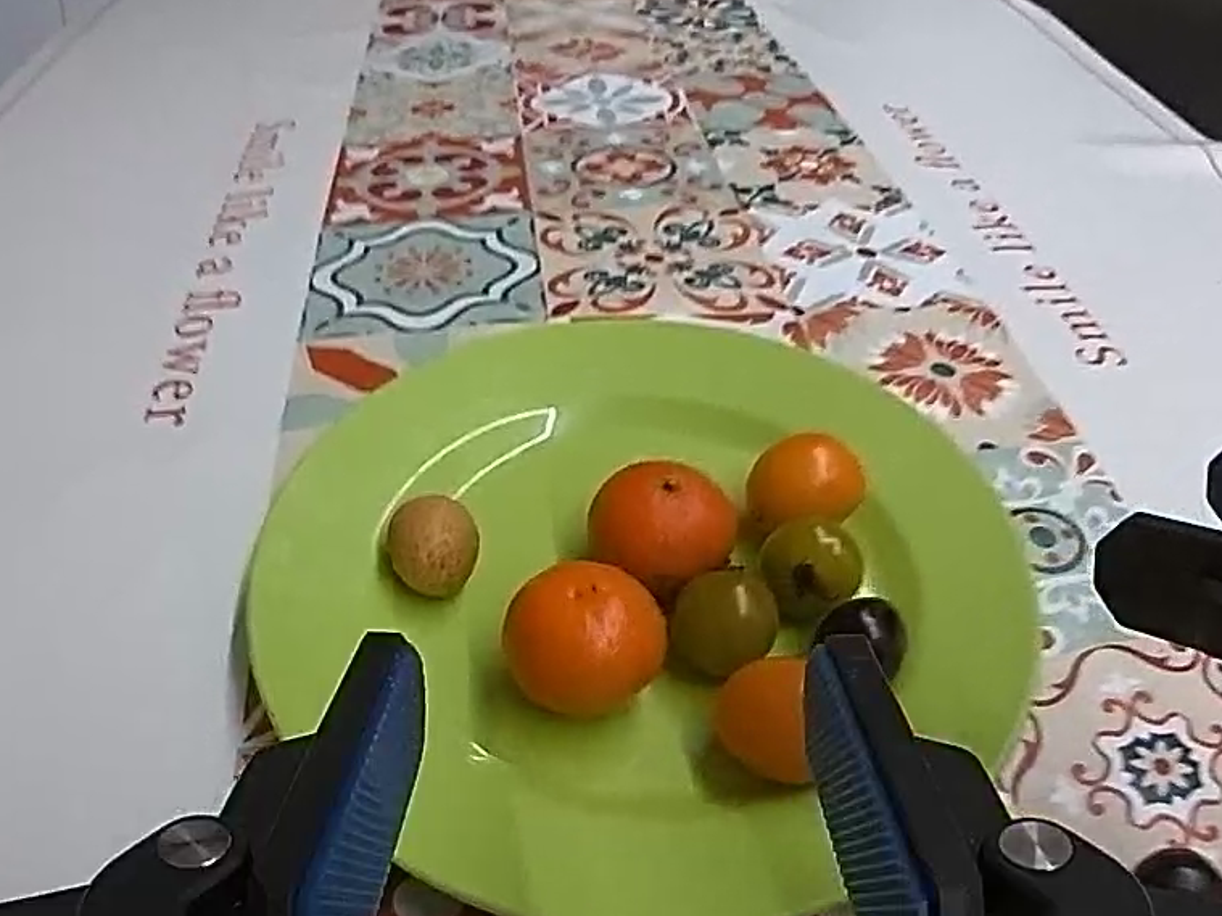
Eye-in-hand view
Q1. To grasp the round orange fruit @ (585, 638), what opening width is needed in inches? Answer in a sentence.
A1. From the image, the width of the round orange fruit @ (585, 638) is estimated at 1.6 inches.

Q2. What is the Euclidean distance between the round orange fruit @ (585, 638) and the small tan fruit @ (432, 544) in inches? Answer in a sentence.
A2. The distance from the round orange fruit @ (585, 638) to the small tan fruit @ (432, 544) is 2.2 inches.

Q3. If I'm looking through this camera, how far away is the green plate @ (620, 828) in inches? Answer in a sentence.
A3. The camera is separated from the green plate @ (620, 828) by 8.5 inches.

